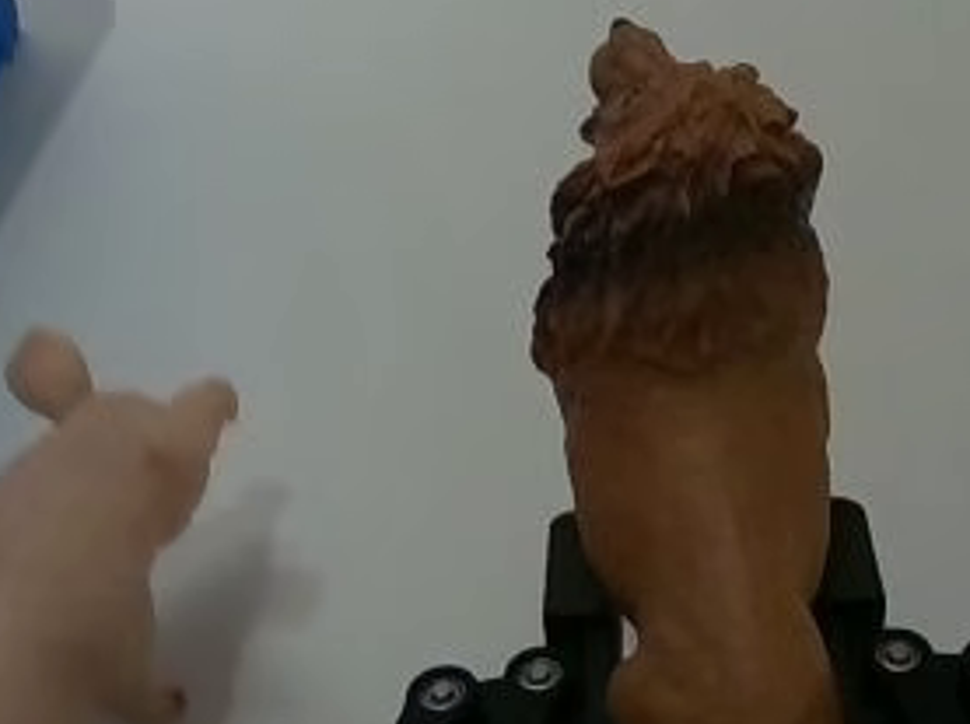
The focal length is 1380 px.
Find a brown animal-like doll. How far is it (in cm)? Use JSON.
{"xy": [681, 309], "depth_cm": 13.8}
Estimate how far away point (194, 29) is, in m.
0.292
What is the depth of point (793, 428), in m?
0.143
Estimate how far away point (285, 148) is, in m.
0.270
